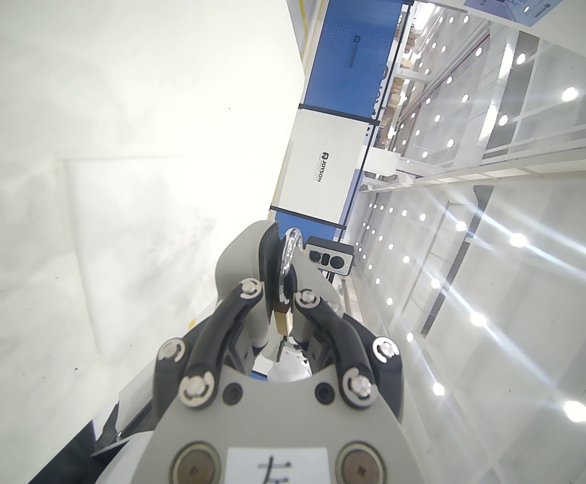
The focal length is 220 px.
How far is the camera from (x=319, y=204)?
309.5 centimetres

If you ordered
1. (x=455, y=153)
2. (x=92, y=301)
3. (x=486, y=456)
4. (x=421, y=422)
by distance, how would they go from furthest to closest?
1. (x=455, y=153)
2. (x=421, y=422)
3. (x=486, y=456)
4. (x=92, y=301)

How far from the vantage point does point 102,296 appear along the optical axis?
19.9cm

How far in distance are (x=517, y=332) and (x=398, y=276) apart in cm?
453.8

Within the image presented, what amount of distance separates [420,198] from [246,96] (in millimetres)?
10798

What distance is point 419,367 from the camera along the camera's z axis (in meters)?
7.466

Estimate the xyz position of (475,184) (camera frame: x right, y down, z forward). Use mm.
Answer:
(6579, -1997, 7219)

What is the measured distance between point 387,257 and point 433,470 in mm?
7454

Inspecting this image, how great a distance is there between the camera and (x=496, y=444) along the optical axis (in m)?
4.425

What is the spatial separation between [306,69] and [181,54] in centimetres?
320.2

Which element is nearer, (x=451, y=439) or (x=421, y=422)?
(x=451, y=439)

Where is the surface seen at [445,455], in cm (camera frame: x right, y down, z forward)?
(450.9, 597.3, 548.8)

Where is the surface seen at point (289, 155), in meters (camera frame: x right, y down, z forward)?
(0.061, -1.204, 3.011)

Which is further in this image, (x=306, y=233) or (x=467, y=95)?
(x=467, y=95)

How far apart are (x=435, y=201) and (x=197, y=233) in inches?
407.60

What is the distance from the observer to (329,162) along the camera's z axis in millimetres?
2915

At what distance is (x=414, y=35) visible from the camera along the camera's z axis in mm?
9069

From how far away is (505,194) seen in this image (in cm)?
628.3

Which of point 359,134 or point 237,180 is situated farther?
point 359,134

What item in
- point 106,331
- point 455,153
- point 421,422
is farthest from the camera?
point 455,153

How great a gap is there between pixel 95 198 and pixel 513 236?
8699mm

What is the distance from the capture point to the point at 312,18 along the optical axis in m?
2.466

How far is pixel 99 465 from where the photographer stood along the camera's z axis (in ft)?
1.914
